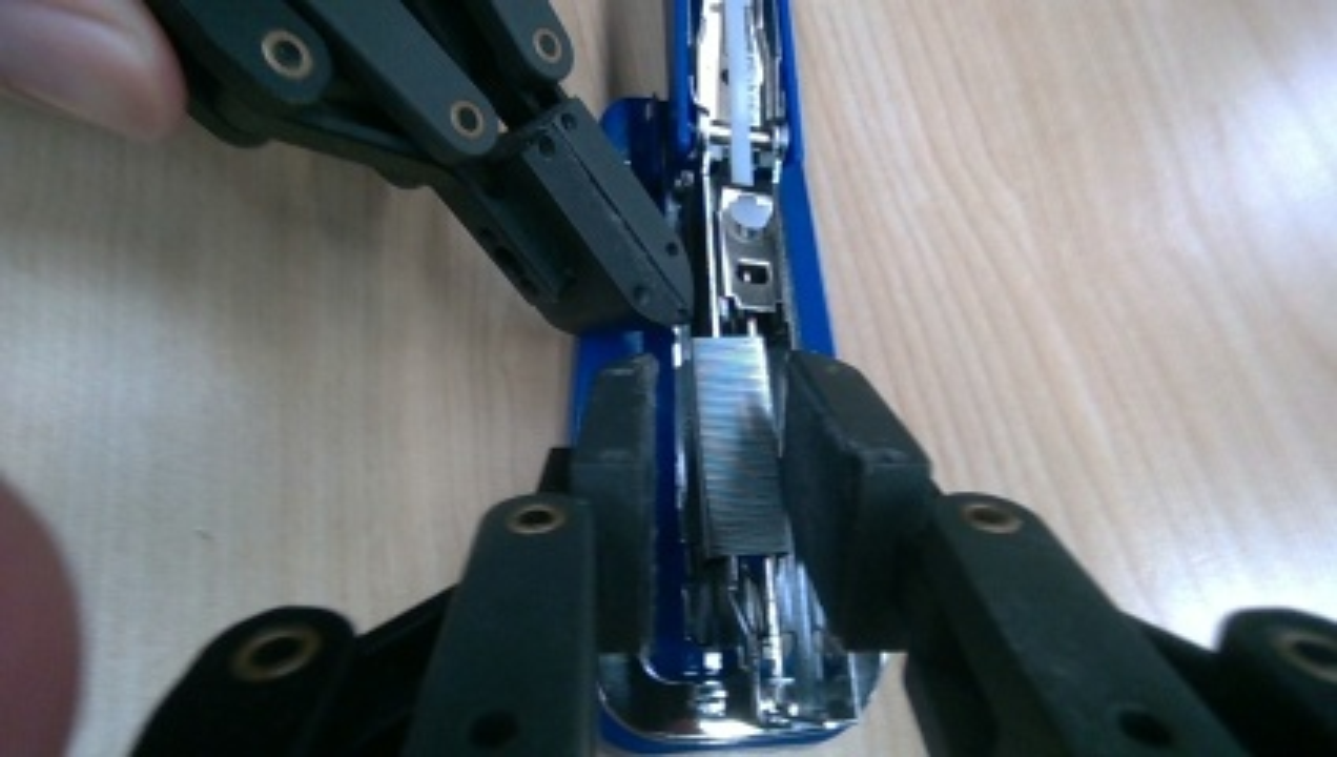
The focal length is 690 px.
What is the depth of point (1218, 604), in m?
0.158
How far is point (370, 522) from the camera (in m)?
0.121
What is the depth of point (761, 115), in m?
0.134
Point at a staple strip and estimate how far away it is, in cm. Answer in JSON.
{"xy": [736, 452], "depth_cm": 9.5}
